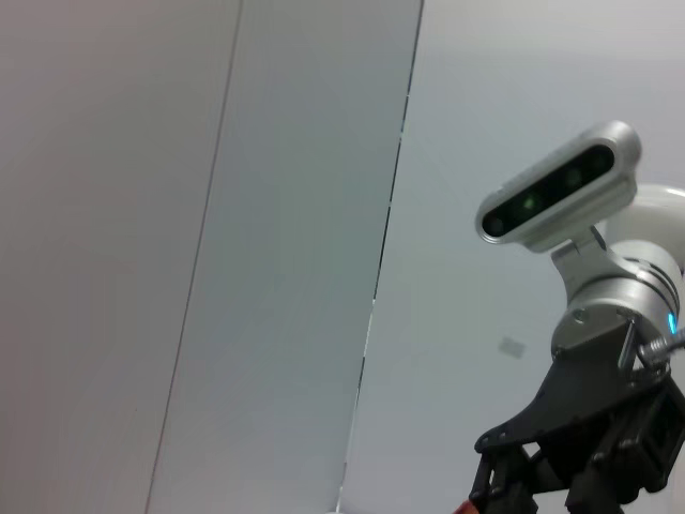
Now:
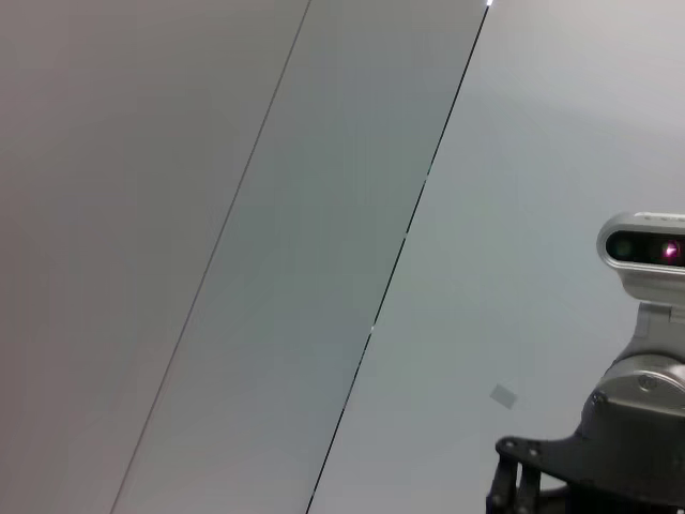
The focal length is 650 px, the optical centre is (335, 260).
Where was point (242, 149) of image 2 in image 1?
[207, 146]
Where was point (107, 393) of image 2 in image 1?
[115, 408]
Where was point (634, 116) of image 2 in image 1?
[597, 47]
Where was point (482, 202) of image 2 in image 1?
[460, 159]
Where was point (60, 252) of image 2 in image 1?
[41, 278]
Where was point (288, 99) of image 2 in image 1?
[245, 88]
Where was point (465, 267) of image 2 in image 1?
[453, 226]
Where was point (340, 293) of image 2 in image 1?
[334, 273]
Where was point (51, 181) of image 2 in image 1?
[19, 210]
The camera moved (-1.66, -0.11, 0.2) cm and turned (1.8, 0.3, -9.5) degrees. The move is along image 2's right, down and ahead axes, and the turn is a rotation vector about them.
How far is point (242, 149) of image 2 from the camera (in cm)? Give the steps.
Same point in image 1: (207, 146)
Lens distortion: small
Without the rotation = (207, 146) rotated by (-1.8, -0.3, 9.5) degrees = (223, 147)
Parallax in x = 223 - 242 = -19 px
Pixels from centre = 223 - 335 = -112 px
Depth = (focal length * move right - pixels from centre * move ahead) / parallax = (650 * (-1.66) - (-112) * 0.2) / (-19) = (-1079 - (-22.4)) / (-19) = -1056.6 / (-19) = 55.6 cm
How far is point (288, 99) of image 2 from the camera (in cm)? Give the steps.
Same point in image 1: (245, 88)
Lens distortion: small
Without the rotation = (245, 88) rotated by (-1.8, -0.3, 9.5) degrees = (270, 97)
Parallax in x = 270 - 288 = -18 px
Pixels from centre = 270 - 335 = -65 px
Depth = (focal length * move right - pixels from centre * move ahead) / parallax = (650 * (-1.66) - (-65) * 0.2) / (-18) = (-1079 - (-13)) / (-18) = -1066 / (-18) = 59.2 cm
